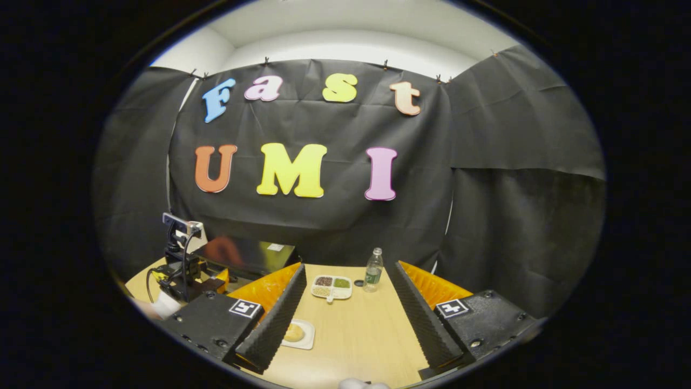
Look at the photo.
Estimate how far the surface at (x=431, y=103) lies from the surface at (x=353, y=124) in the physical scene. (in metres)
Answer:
Somewhere around 0.553 meters.
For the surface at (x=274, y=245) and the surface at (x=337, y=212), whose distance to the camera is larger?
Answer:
The surface at (x=337, y=212), by depth.
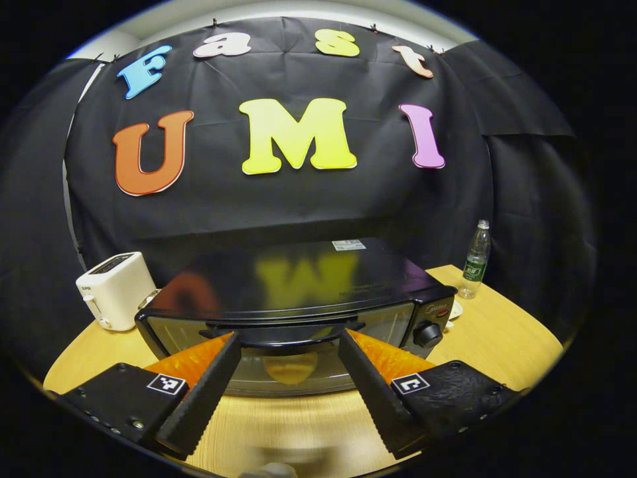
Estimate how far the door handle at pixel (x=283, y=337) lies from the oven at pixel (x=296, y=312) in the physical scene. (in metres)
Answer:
Somewhere around 0.028 meters.
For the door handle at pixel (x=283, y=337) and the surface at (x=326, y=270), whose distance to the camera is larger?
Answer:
The surface at (x=326, y=270), by depth.
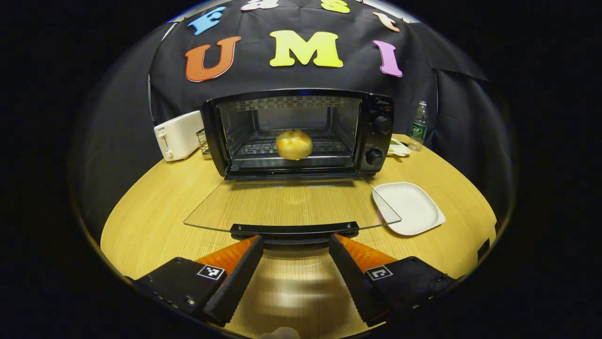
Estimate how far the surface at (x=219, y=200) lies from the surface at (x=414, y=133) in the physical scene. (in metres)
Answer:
Somewhere around 0.611 meters.
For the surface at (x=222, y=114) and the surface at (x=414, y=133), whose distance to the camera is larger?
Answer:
The surface at (x=414, y=133), by depth.
